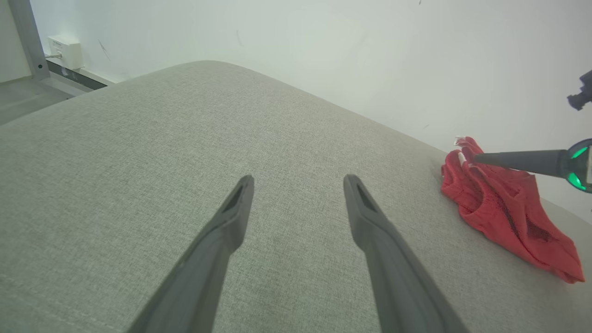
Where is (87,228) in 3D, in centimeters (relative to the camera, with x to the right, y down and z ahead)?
(-15.8, 3.9, 16.1)

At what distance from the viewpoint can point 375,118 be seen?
0.658 m

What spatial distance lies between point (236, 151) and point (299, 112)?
5.99 inches

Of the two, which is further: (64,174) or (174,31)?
(174,31)

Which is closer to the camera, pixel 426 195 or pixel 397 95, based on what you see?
pixel 426 195

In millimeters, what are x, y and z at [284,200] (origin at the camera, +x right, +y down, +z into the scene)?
(-13, 24, 223)

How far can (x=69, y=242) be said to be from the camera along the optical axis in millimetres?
152

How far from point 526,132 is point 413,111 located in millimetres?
305

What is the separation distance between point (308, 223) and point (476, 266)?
7.50 inches

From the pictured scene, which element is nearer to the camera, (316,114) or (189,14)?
(316,114)

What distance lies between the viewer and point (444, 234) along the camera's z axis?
251 mm

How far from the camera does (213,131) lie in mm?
268

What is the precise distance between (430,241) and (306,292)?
0.152 meters

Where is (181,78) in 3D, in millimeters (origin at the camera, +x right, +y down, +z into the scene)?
(-191, -162, 363)

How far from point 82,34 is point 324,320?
1.107m

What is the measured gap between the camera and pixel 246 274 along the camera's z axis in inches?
6.70

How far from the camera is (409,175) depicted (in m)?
0.315

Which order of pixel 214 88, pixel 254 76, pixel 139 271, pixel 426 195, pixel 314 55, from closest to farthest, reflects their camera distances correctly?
pixel 139 271, pixel 426 195, pixel 214 88, pixel 254 76, pixel 314 55

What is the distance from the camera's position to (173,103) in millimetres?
293

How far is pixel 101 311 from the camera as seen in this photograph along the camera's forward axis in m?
0.132

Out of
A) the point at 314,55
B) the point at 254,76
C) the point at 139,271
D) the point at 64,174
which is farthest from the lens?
the point at 314,55

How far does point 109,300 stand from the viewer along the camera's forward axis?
138 millimetres
